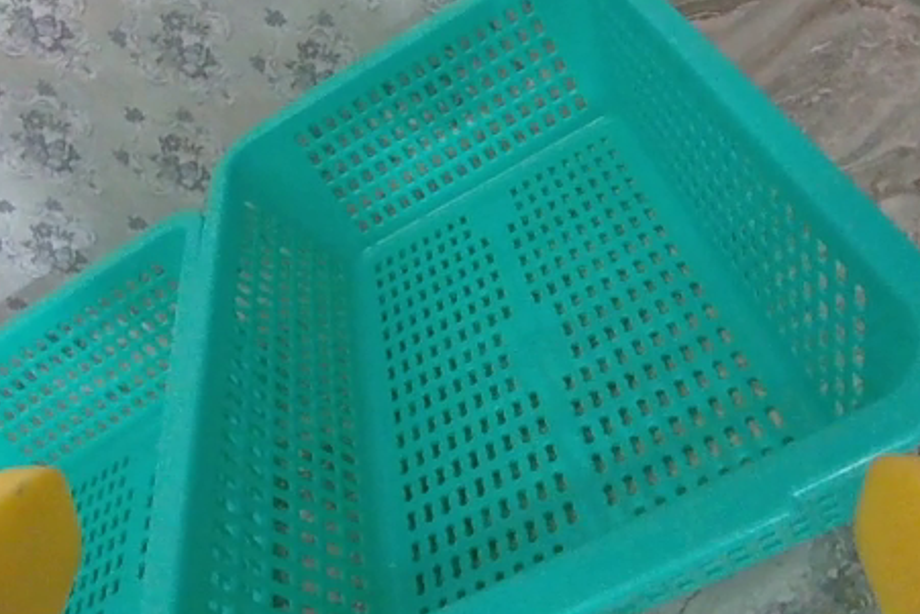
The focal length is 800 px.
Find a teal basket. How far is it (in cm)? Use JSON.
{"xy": [553, 341], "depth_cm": 39.2}
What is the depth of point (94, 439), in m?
0.528
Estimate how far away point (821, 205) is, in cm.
24.2
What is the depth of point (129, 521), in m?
0.470
